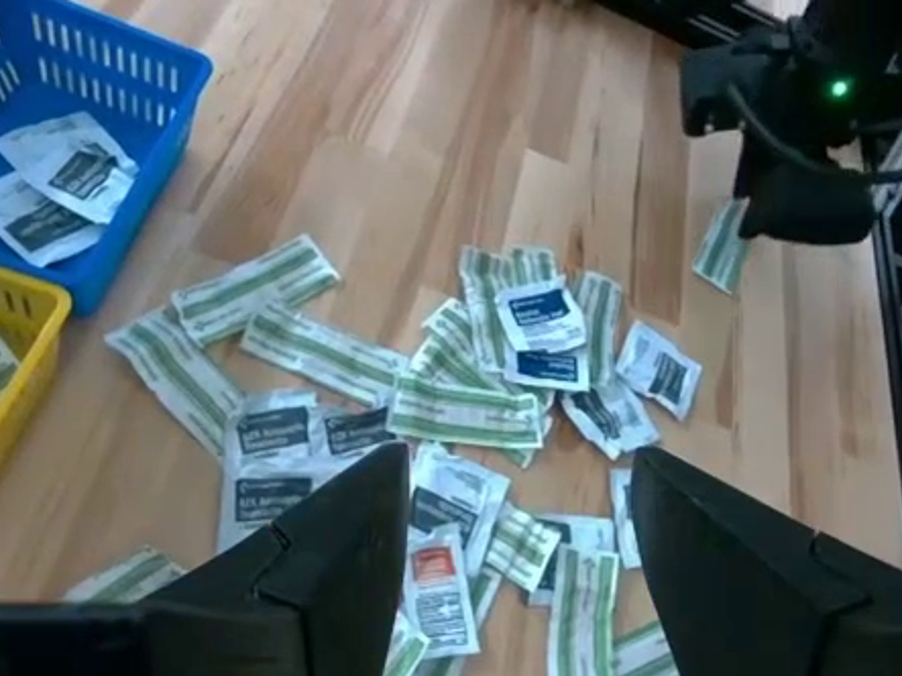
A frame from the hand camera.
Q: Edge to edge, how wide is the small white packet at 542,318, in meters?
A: 0.051 m, roughly.
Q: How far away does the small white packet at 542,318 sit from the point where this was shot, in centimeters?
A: Depth: 40.3 cm.
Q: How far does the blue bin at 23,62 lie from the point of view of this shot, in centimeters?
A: It's 35.0 cm away.
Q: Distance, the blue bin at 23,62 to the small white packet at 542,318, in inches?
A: It's about 12.5 in.
